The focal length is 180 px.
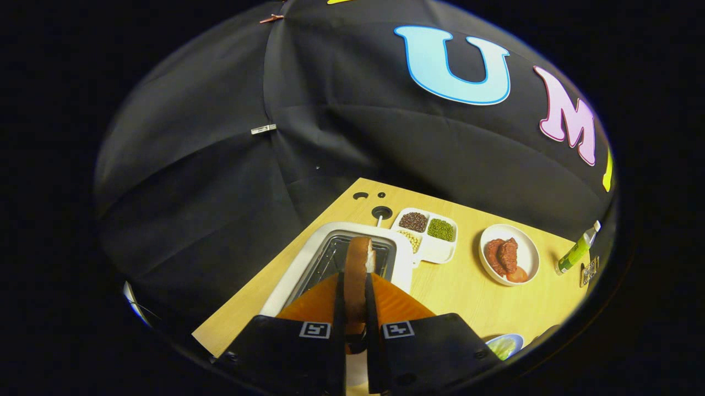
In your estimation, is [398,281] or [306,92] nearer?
[398,281]

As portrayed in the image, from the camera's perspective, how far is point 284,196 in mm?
755

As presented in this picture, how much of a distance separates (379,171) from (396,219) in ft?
0.87

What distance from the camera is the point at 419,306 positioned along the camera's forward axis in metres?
0.09

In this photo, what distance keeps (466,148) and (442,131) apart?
0.09m

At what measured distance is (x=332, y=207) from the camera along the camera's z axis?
50.6cm

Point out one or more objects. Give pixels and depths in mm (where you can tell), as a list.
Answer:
- green bottle (578, 248)
- bread slice (358, 263)
- white toaster (299, 263): 173 mm
- wooden desk (457, 286): 282 mm

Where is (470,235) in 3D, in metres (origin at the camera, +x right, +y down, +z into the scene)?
(0.290, 0.088, 0.394)

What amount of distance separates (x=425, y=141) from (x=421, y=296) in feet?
1.51

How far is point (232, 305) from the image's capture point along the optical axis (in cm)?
23.4

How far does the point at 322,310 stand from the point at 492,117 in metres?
0.56

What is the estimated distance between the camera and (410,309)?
8.5 centimetres

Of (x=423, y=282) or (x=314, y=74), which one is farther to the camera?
(x=314, y=74)

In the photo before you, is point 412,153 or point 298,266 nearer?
point 298,266

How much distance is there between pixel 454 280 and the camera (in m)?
0.29

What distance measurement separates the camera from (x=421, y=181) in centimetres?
57.1

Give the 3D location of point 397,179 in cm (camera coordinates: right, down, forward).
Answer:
(14.2, -10.3, 61.3)

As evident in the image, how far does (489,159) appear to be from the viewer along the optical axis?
1.329 ft
